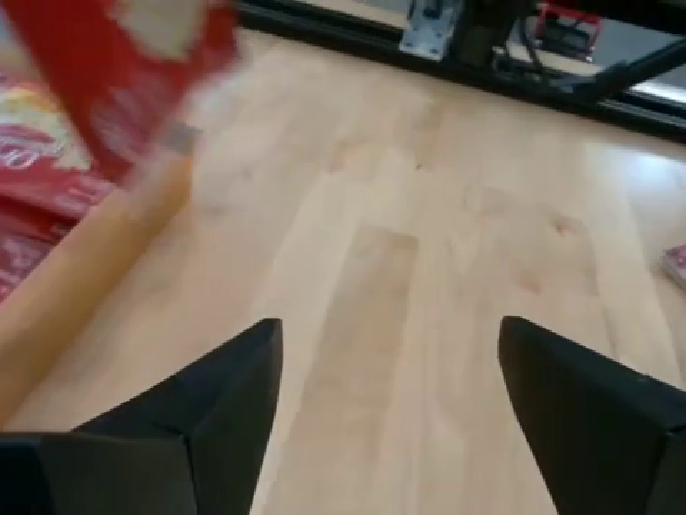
1. What distance separates pixel (185, 192) from the camera, in centimetres? Roughly is fine. Leave out the unit.
33
2. How far does pixel (525, 467) lie from the point of view of this shot, in centimetres? Roughly is fine. Leave out the unit.
24
3. Judging from the image, how far is pixel (185, 192) from pixel (70, 405), in centimetres? Roughly is fine. Leave out the unit.
16
